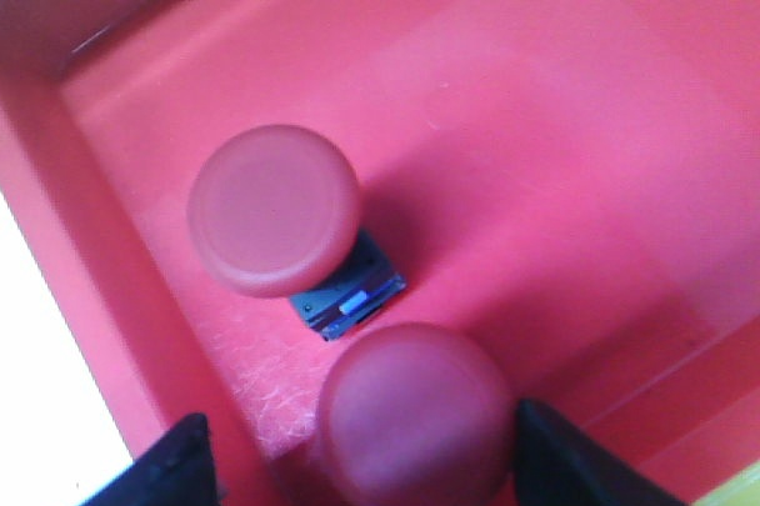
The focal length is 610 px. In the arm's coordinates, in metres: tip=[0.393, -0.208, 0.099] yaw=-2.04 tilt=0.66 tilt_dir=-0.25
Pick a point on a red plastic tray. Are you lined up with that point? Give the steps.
Red plastic tray: pixel (555, 155)
Where the gripper would land if lowered vertically: (372, 454)
Offset right in the image ≈ 0.050 m
Offset up in the image ≈ 0.091 m
Image right, in the arm's axes = (cos(yaw), sin(yaw)) = (cos(-2.04), sin(-2.04)) = (-0.452, -0.892)
Image up, in the arm's axes = (-sin(yaw), cos(yaw)) = (0.892, -0.452)
Move = offset right × image right + offset up × image up = 0.050 × (-0.452, -0.892) + 0.091 × (0.892, -0.452) = (0.059, -0.086) m
Target = tip + move = (0.393, -0.208) + (0.059, -0.086) = (0.452, -0.294) m
Length of the move = √(0.059² + (-0.086)²) = 0.104 m
Lined up (within 0.02 m)? 0.104 ≥ 0.02, so no
